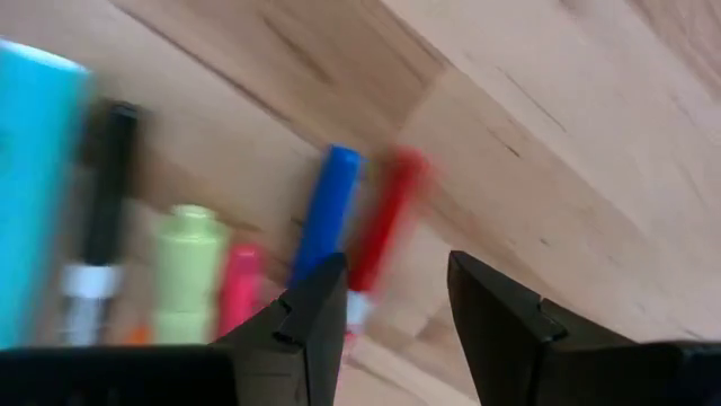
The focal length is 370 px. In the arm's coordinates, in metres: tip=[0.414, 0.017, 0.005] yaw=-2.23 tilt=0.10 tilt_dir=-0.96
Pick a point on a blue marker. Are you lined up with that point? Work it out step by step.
Blue marker: pixel (329, 209)
Where the gripper would land: (395, 248)
Error right in the picture ~ -0.021 m
Error up in the picture ~ 0.015 m
Picture right, in the arm's axes = (cos(yaw), sin(yaw)) = (cos(-2.23), sin(-2.23)) = (-0.612, -0.790)
Picture up, in the arm's axes = (-sin(yaw), cos(yaw)) = (0.790, -0.612)
Move = error right * picture right + error up * picture up = -0.021 * (-0.612, -0.790) + 0.015 * (0.790, -0.612) = (0.025, 0.007) m
Target = tip + move = (0.414, 0.017) + (0.025, 0.007) = (0.439, 0.024) m
Length of the move = sqrt(0.025**2 + 0.007**2) = 0.026 m
Lined up (within 0.02 m)? 0.026 >= 0.02, so no
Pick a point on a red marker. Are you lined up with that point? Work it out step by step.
Red marker: pixel (241, 277)
Where the gripper would land: (395, 248)
Error right in the picture ~ -0.049 m
Error up in the picture ~ -0.008 m
Picture right, in the arm's axes = (cos(yaw), sin(yaw)) = (cos(-2.23), sin(-2.23)) = (-0.612, -0.790)
Picture up, in the arm's axes = (-sin(yaw), cos(yaw)) = (0.790, -0.612)
Move = error right * picture right + error up * picture up = -0.049 * (-0.612, -0.790) + (-0.008) * (0.790, -0.612) = (0.024, 0.044) m
Target = tip + move = (0.414, 0.017) + (0.024, 0.044) = (0.438, 0.061) m
Length of the move = sqrt(0.024**2 + 0.044**2) = 0.050 m
Lined up (within 0.02 m)? 0.050 >= 0.02, so no
